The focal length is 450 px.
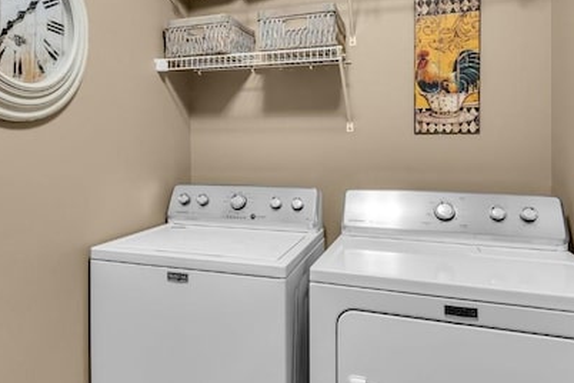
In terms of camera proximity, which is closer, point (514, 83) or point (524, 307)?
point (524, 307)

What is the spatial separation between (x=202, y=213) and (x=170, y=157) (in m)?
0.32

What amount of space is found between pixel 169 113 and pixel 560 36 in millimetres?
1626

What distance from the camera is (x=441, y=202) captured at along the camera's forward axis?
6.01 feet

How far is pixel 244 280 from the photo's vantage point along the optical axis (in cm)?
141

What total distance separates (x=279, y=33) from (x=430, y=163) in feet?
2.85

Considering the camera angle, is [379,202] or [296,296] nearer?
[296,296]

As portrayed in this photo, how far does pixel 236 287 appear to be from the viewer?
4.65 feet

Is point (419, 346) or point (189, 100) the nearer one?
point (419, 346)

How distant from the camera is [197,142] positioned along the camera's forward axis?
2.34m

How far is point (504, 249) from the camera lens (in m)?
1.72

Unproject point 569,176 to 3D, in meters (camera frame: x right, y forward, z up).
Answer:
(1.00, 1.77, 0.06)

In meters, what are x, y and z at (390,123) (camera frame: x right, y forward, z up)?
(0.46, 2.10, 0.31)

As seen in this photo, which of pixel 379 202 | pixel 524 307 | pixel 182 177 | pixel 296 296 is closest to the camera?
pixel 524 307

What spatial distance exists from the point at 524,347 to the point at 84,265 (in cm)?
132

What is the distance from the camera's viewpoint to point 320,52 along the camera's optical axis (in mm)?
1914

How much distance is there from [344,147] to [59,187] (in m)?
1.27

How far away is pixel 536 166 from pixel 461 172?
27 centimetres

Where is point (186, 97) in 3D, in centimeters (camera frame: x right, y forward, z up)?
(-52, 228, 49)

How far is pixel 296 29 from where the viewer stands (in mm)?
1901

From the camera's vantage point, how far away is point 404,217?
1847 mm

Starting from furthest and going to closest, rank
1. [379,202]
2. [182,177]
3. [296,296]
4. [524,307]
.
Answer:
[182,177], [379,202], [296,296], [524,307]

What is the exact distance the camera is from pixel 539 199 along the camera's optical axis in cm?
177
